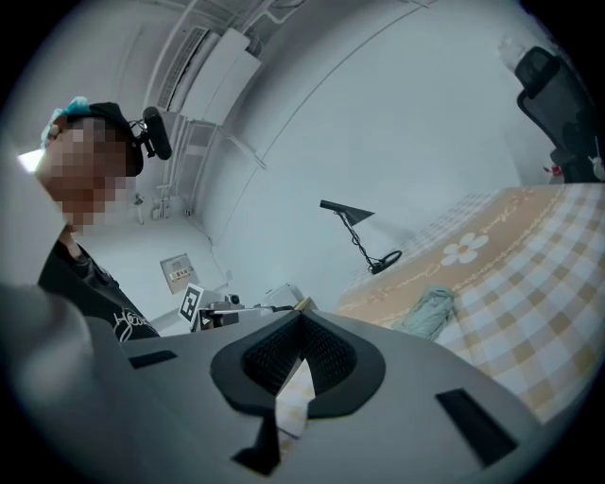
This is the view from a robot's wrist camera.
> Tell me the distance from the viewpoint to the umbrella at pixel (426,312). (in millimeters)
I'd estimate 215 mm.
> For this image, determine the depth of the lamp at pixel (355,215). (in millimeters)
Estimated at 767 mm.
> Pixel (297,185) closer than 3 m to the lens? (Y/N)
Y
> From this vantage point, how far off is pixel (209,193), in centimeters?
Estimated at 203.0 cm.
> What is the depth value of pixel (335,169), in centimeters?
Around 104.4 cm.
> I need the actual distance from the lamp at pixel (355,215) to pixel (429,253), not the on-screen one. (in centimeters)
I get 41.8 cm.
